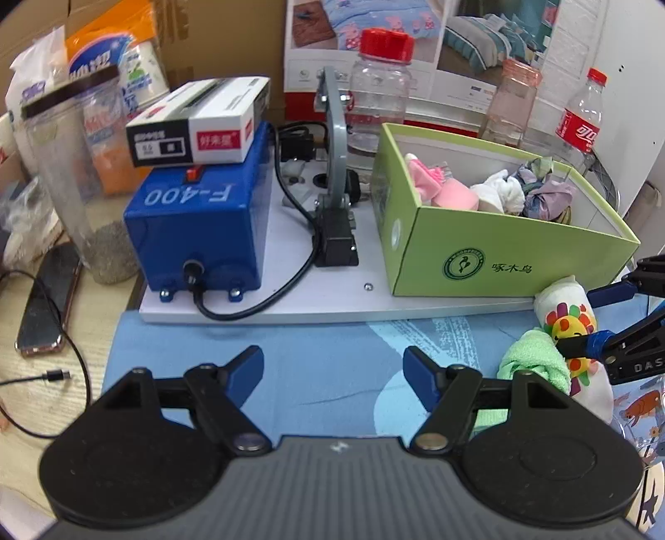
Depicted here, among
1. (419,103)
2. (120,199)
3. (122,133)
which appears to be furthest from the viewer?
(419,103)

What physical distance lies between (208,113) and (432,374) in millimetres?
221

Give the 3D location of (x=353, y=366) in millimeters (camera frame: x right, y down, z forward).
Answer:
(9, 67, 225)

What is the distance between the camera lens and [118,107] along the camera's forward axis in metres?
0.175

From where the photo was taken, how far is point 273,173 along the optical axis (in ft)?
1.199

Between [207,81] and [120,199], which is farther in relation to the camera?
[207,81]

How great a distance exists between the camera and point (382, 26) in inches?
11.74

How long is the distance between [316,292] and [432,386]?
153 mm

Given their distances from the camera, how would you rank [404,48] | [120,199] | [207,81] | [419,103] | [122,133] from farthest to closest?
[419,103]
[207,81]
[404,48]
[120,199]
[122,133]

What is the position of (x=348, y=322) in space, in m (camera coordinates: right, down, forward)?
(0.005, 0.037, 0.247)

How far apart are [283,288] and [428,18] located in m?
0.390

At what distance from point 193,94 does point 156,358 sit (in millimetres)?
238

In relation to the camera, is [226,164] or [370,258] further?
[370,258]

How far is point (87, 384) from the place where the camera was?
0.591ft

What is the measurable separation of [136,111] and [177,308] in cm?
25.6

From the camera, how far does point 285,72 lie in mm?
330

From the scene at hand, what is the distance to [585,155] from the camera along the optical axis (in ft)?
1.071

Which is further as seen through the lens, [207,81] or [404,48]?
[207,81]

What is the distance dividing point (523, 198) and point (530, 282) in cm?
9.4

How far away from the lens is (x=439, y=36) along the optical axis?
312mm

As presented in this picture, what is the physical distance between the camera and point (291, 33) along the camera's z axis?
0.950 feet

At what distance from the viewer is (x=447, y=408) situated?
0.243 ft

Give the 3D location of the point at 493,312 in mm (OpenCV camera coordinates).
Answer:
(143, 34, 267)
